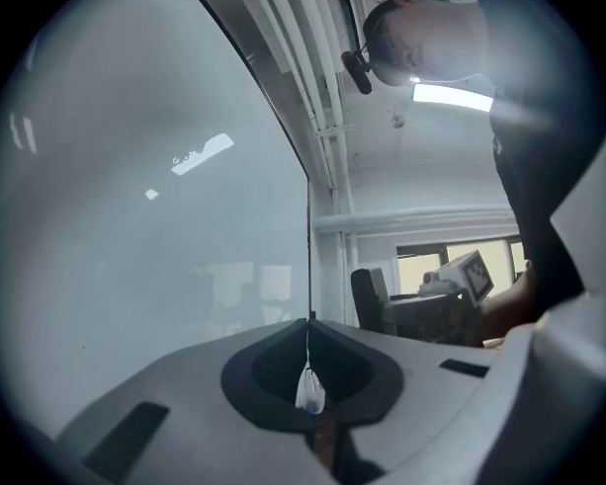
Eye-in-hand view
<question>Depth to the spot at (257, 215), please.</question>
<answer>27.4 cm</answer>
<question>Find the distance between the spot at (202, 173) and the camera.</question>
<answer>15.8 cm</answer>
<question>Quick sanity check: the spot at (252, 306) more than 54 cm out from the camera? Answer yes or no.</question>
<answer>no</answer>
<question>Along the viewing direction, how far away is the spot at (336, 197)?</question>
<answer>224.9 cm</answer>
